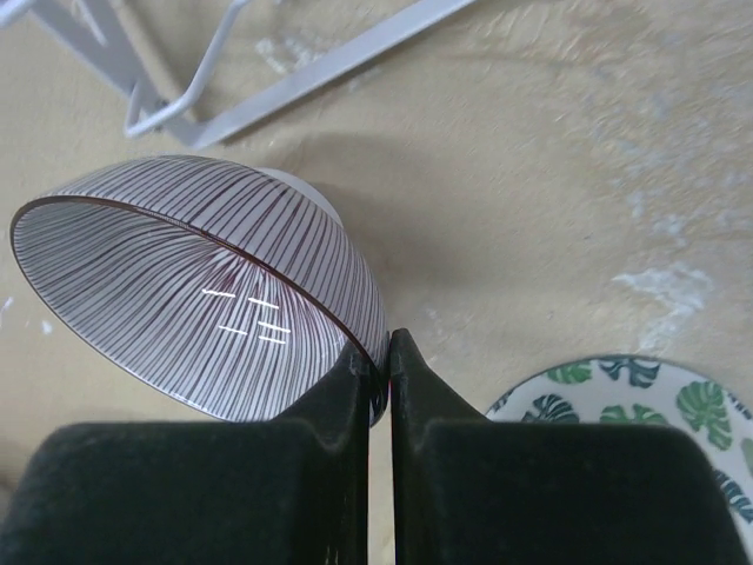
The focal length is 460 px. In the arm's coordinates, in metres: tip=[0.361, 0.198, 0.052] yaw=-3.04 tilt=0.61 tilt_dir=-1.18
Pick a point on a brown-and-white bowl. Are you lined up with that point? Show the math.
Brown-and-white bowl: pixel (213, 276)
Where the gripper would land if lowered vertically: (401, 298)
Offset right in the picture: about -0.061 m
Offset up in the picture: about 0.015 m
Picture right, in the arm's axes = (cos(yaw), sin(yaw)) = (cos(-3.04), sin(-3.04)) = (-0.995, -0.101)
Picture up, in the arm's axes = (-sin(yaw), cos(yaw)) = (0.101, -0.995)
Move = offset right * picture right + offset up * picture up = -0.061 * (-0.995, -0.101) + 0.015 * (0.101, -0.995) = (0.062, -0.009) m
Target = tip + move = (0.361, 0.198) + (0.062, -0.009) = (0.423, 0.189) m
Length of the move = sqrt(0.062^2 + (-0.009)^2) = 0.063 m
Lined up (within 0.02 m)? 0.063 >= 0.02, so no
